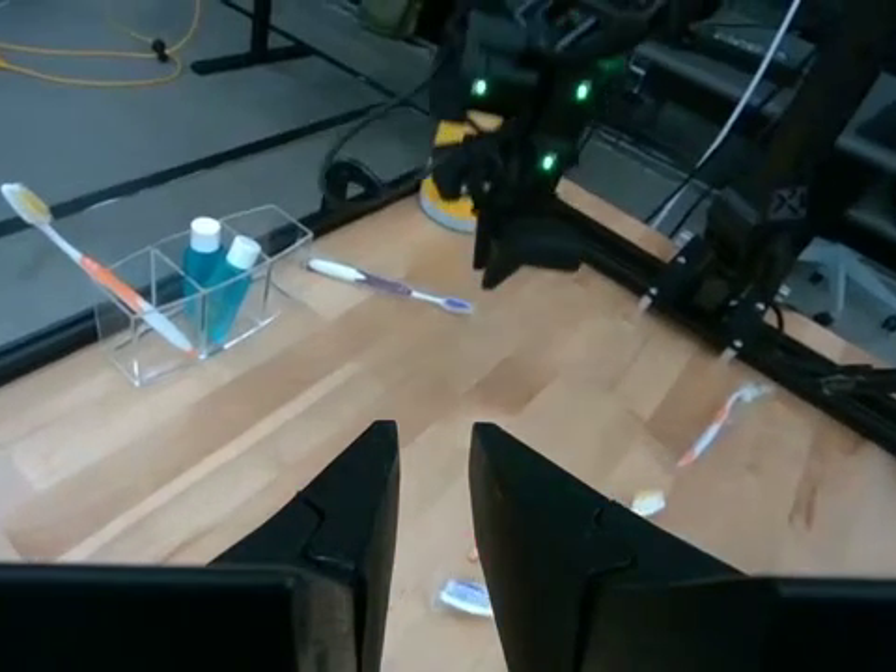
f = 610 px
Measured sideways from the fingers, the position of the blue tube @ (219, 277) is 5.5 inches left.
The approach-axis offset between the TCP and the blue tube @ (219, 277) is 15.3 inches.
The horizontal offset in the image from the tool tip to the orange-and-white toothbrush @ (90, 267) is 8.5 inches left.
Along the tool axis, the orange-and-white toothbrush @ (90, 267) sits beyond the tool tip by 12.8 inches.
